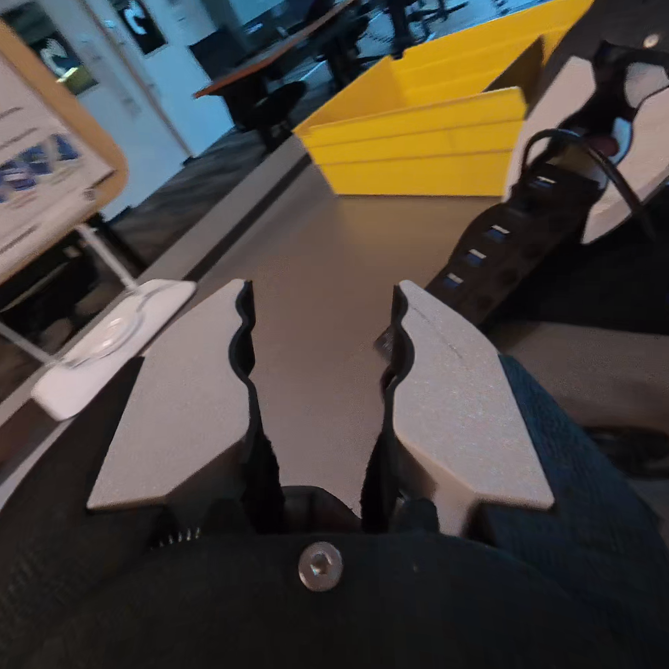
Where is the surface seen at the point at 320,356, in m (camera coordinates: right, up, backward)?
(-0.013, -0.016, -0.316)

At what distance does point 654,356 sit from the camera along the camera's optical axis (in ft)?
0.680

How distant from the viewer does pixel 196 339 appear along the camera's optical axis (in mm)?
96

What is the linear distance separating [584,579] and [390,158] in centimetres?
40.9

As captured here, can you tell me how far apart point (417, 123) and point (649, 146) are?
192 millimetres

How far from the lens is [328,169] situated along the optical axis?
0.474 m

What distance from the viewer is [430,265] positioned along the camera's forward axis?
13.16 inches

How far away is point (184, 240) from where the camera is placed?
66.0 cm

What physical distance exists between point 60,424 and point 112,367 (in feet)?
0.258

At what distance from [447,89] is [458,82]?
0.019 metres

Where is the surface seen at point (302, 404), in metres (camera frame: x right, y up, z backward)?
(-0.026, -0.052, -0.289)

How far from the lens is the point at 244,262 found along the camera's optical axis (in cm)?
49.8

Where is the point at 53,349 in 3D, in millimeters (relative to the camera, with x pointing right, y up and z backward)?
(-1813, -80, -2329)

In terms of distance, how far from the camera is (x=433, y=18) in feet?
13.268

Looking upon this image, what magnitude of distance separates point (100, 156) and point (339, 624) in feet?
1.770

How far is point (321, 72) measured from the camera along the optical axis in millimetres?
4745

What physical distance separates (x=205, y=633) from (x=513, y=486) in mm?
51

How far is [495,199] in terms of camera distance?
0.359m
